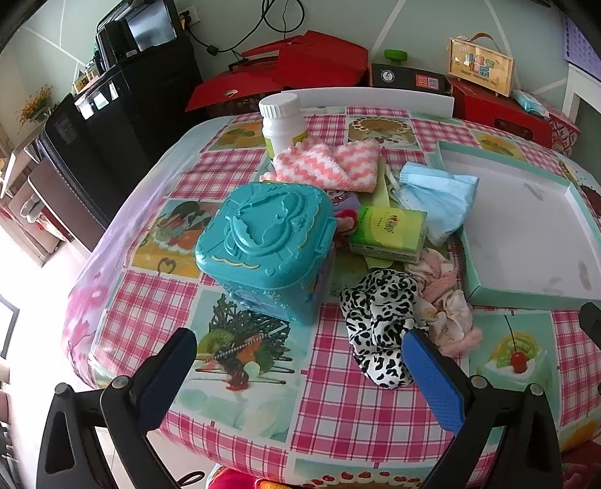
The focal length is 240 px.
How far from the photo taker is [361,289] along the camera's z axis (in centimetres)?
18.7

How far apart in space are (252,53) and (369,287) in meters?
0.651

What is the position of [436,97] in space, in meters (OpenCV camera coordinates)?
(0.302, -0.334, 0.407)

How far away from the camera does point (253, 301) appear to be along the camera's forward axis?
165 mm

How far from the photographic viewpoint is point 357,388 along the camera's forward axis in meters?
0.148

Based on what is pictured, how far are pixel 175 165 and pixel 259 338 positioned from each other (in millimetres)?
363

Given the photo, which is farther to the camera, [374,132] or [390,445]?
[374,132]

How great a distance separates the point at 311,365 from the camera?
0.166 m

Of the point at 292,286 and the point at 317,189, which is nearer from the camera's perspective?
the point at 292,286

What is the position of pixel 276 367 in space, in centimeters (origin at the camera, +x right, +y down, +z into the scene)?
(-1.8, 9.3, 16.8)

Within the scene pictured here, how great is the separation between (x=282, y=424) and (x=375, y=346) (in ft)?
0.282

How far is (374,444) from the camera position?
0.379 ft

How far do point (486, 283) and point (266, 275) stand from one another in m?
0.196

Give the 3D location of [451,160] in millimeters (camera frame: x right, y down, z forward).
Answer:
(217, -124, 288)

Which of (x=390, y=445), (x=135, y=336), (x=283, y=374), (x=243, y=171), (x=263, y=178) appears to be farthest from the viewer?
(x=243, y=171)

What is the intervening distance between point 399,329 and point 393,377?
0.106 ft

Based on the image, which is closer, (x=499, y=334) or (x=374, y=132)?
(x=499, y=334)

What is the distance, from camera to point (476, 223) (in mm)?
216

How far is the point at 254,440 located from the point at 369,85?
61.9 centimetres

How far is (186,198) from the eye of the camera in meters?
0.319

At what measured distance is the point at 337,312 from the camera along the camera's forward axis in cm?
19.2

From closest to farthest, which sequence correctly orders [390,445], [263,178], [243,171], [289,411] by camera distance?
[390,445]
[289,411]
[263,178]
[243,171]

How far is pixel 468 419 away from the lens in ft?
0.141
